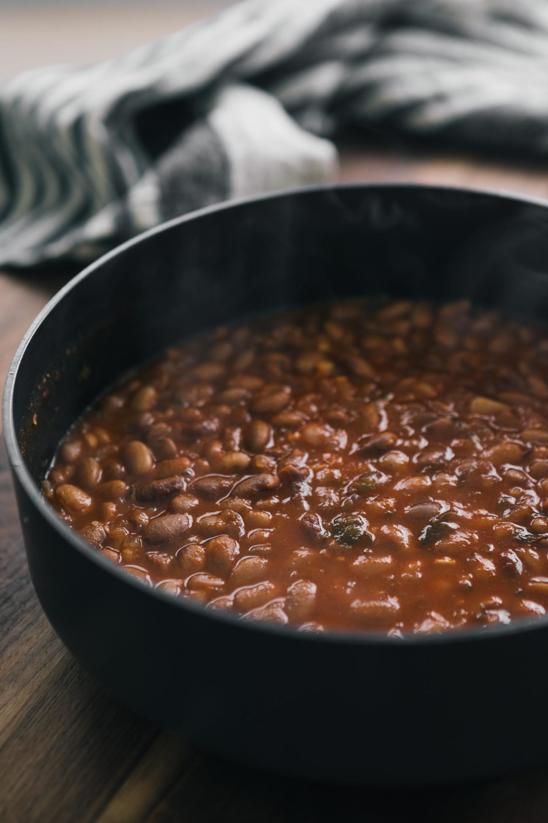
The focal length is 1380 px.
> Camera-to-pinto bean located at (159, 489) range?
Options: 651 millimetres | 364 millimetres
364 millimetres
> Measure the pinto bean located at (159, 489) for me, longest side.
14 millimetres
